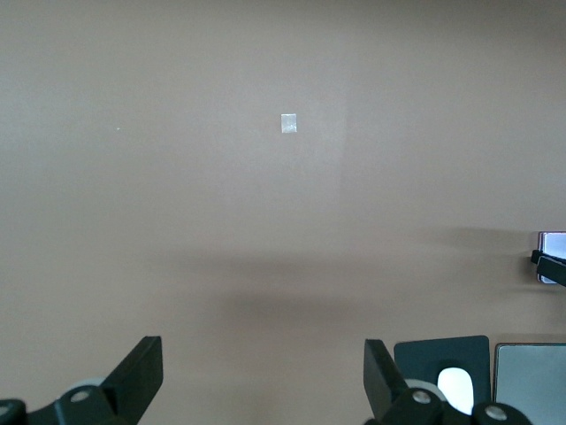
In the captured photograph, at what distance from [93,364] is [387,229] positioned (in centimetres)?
56.1

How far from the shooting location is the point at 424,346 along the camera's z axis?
22.88 inches

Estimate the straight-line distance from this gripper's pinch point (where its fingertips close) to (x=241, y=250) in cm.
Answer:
41.4

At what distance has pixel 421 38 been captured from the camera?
0.533m

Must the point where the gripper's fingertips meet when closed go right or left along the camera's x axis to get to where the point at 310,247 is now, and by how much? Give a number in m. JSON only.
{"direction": "right", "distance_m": 0.052}

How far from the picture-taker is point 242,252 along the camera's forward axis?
1.882ft

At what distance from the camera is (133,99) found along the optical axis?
0.553 meters

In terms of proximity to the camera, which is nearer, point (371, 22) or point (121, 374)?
point (121, 374)

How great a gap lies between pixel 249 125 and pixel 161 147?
5.90 inches

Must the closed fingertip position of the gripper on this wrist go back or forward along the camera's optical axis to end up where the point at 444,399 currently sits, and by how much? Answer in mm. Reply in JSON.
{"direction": "back", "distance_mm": 58}

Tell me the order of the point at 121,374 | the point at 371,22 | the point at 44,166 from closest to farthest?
the point at 121,374
the point at 371,22
the point at 44,166

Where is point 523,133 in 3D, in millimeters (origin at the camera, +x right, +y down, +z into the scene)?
(381, -133, 545)

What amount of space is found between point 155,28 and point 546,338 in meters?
0.824

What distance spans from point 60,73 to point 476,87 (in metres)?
0.668

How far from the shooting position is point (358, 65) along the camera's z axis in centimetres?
54.0

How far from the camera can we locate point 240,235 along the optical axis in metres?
0.571

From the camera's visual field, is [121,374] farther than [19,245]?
No

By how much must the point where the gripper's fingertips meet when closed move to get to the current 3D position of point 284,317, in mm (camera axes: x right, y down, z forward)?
(8, 109, 419)

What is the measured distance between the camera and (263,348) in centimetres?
58.9

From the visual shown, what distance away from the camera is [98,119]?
558 mm

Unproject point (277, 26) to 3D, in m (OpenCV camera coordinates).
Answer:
(-0.013, -0.299, 0.536)

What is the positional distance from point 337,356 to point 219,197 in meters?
0.337

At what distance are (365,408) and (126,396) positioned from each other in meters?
0.584

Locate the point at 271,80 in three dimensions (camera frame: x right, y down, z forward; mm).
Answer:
(-23, -217, 545)

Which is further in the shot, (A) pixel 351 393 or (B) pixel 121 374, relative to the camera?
(A) pixel 351 393

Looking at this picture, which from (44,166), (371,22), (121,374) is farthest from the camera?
(44,166)

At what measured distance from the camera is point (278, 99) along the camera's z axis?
0.548 meters
